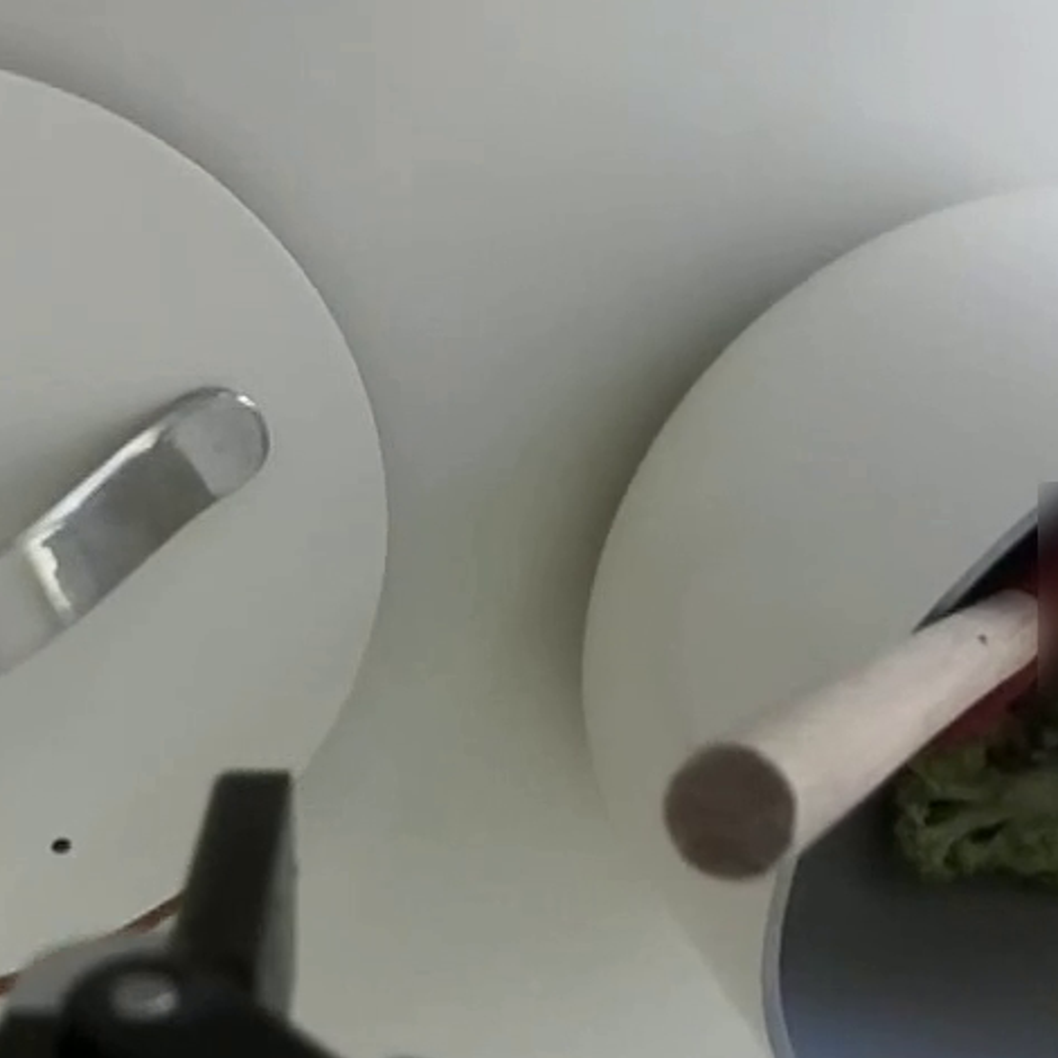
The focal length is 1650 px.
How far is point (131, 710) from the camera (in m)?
0.357
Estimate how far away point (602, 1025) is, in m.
0.486
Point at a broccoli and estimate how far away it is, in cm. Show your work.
Position in the image: (1027, 807)
Edges: (1025, 723), (1032, 883)
Span in pixels = sqrt((1032 - 1025)^2 + (883 - 723)^2) = 160 px
True span: about 4.3 cm
Distance from the camera = focal length * true span / span in pixels = 1650 * 4.3 / 160 = 44.3 cm
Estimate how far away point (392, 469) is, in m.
0.364
